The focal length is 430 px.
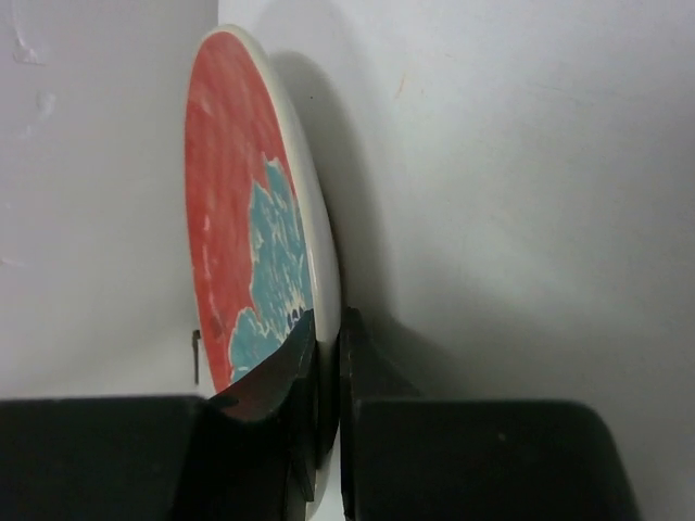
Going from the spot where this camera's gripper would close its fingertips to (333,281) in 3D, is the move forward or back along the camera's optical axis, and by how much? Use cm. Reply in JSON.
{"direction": "back", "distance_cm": 2.2}

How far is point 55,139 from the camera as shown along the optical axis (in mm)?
320

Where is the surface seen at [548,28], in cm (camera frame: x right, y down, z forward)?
(3.4, -4.0, 7.3)

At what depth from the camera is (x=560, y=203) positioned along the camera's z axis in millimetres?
74

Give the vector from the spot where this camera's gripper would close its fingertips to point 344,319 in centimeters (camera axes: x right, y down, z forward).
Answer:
(0.4, -0.2, -2.1)

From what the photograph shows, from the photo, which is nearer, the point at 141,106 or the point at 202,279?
the point at 202,279

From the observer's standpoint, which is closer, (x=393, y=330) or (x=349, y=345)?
(x=349, y=345)

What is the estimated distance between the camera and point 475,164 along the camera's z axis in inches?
3.59

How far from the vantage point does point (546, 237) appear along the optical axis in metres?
0.078

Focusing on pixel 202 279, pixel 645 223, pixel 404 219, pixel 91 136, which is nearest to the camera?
pixel 645 223

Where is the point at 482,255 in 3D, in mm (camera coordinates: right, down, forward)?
(29, -2, 92)

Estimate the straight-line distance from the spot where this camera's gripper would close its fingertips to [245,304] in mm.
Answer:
94

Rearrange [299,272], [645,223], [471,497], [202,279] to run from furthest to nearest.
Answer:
1. [202,279]
2. [299,272]
3. [645,223]
4. [471,497]

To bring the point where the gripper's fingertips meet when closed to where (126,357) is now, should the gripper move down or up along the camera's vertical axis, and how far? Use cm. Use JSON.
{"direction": "down", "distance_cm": 8.4}

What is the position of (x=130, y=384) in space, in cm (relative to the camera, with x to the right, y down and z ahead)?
(-25.3, 14.0, 49.2)

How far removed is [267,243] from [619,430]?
5.98 inches

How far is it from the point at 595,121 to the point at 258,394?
72mm

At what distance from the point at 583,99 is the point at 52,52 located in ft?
1.139

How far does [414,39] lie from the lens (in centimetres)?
10.4

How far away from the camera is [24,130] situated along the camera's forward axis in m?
0.309

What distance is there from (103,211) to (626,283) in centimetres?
39.6

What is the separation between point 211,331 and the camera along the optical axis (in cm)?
27.3

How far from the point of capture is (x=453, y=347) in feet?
0.343

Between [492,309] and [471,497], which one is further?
[492,309]

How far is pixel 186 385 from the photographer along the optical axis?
535 mm

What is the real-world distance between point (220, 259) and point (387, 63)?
0.170 meters

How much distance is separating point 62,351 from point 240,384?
1.448 feet
